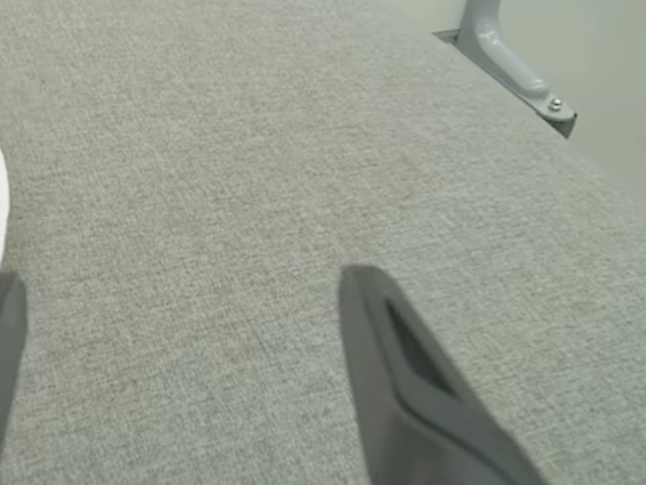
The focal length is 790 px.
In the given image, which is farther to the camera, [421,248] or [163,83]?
[163,83]

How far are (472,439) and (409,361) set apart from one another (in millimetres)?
16

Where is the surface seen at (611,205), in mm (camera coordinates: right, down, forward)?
(106, -14, 323)

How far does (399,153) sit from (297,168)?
0.043 m

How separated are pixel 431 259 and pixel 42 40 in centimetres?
18.8

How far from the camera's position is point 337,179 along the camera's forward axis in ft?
0.941

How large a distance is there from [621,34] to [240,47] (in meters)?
1.207

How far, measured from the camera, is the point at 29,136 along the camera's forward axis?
26.8cm

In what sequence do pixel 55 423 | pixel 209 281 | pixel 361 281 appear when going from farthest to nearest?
pixel 209 281, pixel 55 423, pixel 361 281

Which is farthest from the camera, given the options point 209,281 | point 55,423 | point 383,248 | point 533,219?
point 533,219

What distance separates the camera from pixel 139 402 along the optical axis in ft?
0.655

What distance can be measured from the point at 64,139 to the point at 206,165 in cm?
5.2

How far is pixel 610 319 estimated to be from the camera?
0.268m

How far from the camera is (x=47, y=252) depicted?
0.228 metres

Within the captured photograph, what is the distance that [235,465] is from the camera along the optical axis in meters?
0.195

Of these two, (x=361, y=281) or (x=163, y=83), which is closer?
(x=361, y=281)

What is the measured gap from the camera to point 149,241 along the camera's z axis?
0.796 ft

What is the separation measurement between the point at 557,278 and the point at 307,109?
0.367ft

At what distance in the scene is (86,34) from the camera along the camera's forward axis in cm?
33.4

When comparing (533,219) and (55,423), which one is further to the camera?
(533,219)

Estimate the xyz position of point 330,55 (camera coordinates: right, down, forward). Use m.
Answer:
(0.003, -0.085, 0.364)

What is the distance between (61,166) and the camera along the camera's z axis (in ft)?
0.851

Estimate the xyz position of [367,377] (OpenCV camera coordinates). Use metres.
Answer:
(0.005, 0.016, 0.095)
